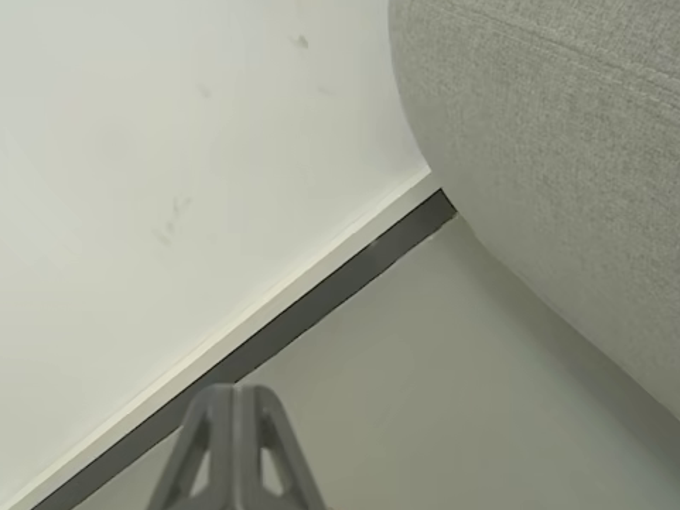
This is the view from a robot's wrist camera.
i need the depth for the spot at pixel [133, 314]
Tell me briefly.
Roughly 27 inches.

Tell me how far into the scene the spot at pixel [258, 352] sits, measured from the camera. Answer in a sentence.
That's 29 inches.

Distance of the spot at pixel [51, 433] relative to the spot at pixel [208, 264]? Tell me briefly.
Just about 10 inches.

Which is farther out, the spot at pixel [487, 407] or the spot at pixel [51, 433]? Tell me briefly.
Farther: the spot at pixel [51, 433]

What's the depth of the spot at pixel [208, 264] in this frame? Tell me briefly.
About 27 inches from the camera.

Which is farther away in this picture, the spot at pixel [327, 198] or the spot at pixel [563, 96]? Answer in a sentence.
The spot at pixel [327, 198] is further away.

